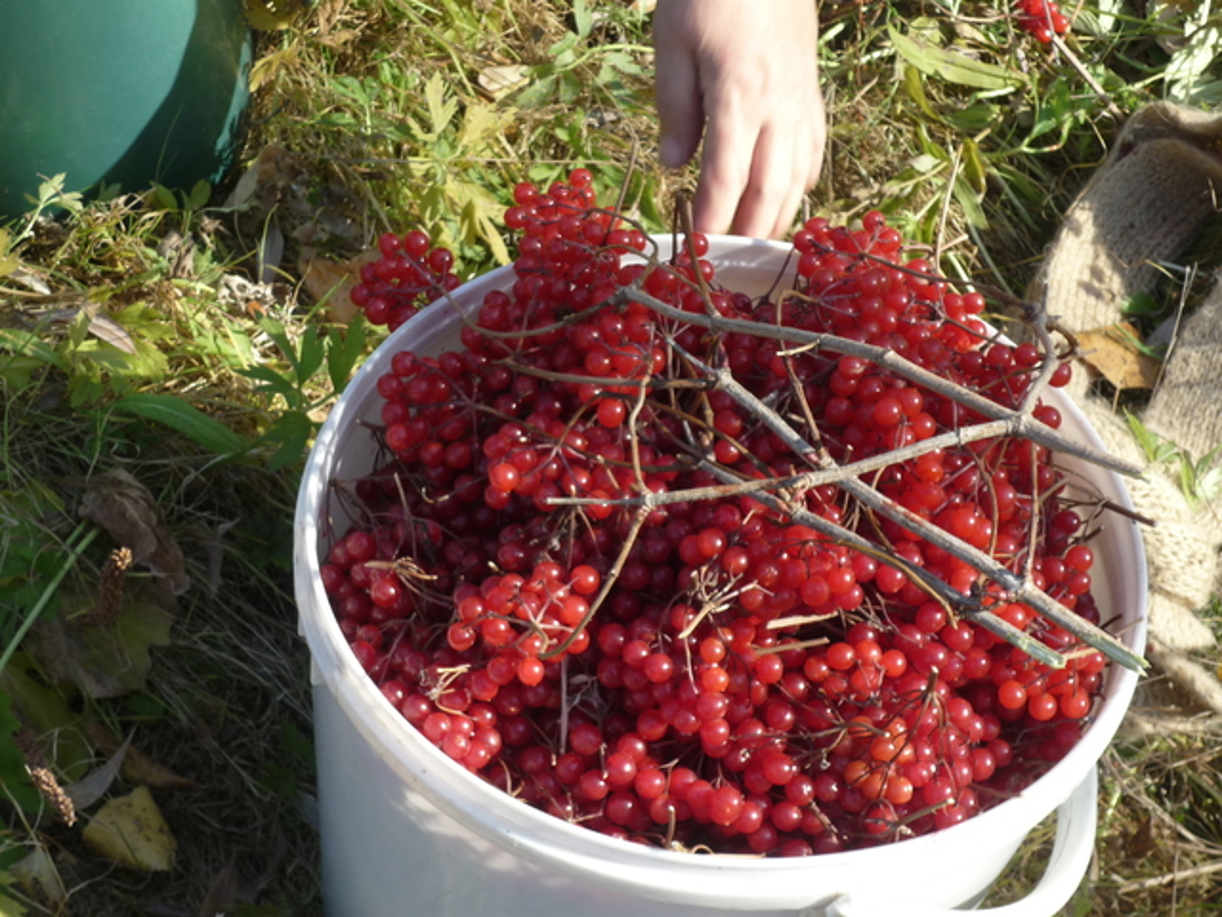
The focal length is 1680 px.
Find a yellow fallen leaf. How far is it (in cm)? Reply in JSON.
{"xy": [132, 833], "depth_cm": 63.6}
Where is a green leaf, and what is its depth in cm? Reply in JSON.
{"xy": [953, 65], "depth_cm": 89.4}
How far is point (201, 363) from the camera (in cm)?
73.5
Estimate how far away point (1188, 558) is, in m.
0.723
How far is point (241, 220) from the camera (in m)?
0.810
